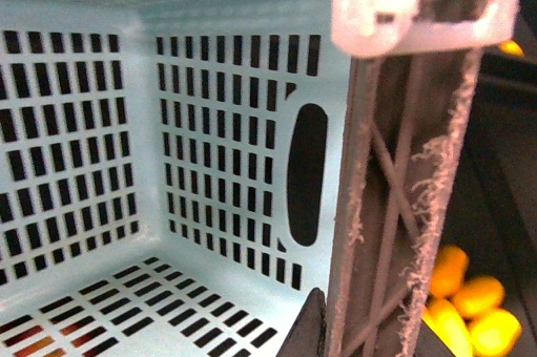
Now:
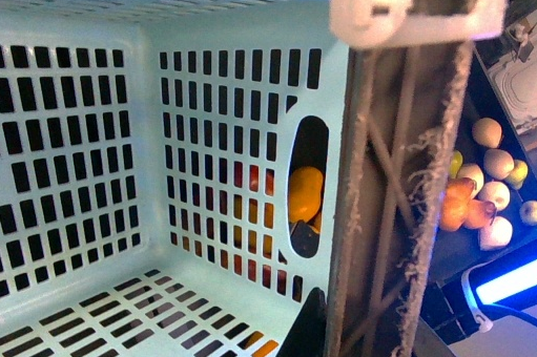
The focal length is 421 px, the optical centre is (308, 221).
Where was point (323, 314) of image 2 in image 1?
on the gripper
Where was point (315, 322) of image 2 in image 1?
on the gripper
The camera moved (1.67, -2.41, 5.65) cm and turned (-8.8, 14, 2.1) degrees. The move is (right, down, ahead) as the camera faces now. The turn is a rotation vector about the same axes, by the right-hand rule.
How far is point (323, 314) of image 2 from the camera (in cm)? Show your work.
Match in image 1: it moves with the camera, so can't triangulate
Depth by eye ≈ 8.3 cm
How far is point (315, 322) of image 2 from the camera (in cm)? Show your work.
Match in image 1: it moves with the camera, so can't triangulate
Depth by eye ≈ 8.0 cm
